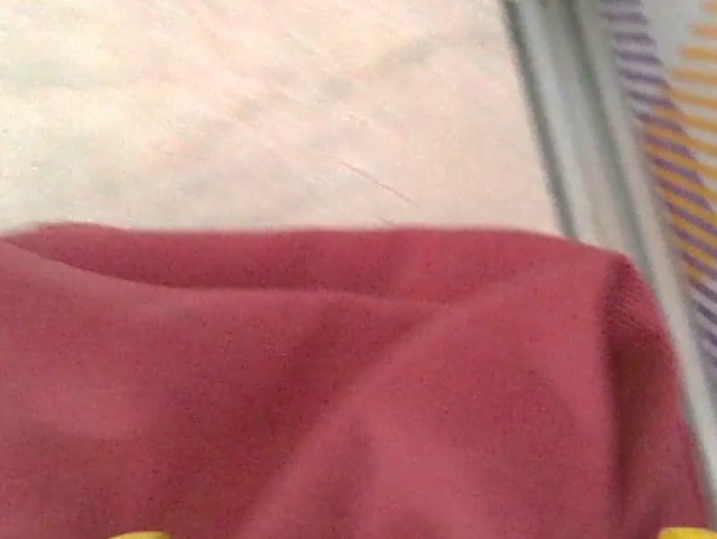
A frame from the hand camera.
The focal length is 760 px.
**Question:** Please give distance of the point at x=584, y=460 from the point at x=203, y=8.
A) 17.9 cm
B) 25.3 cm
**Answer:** B) 25.3 cm

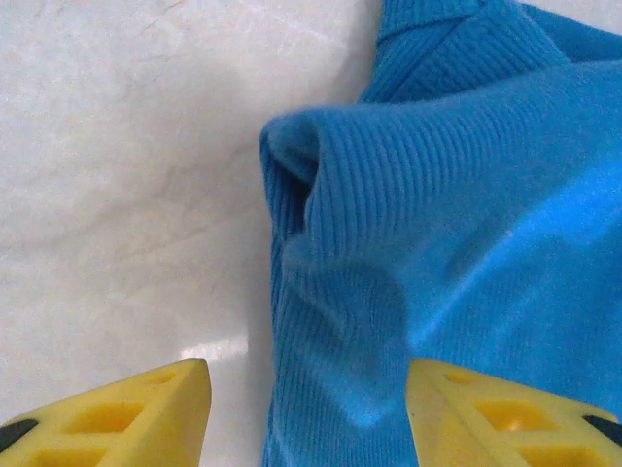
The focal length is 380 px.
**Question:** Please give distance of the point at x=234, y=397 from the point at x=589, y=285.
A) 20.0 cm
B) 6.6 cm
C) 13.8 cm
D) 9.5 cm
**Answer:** C) 13.8 cm

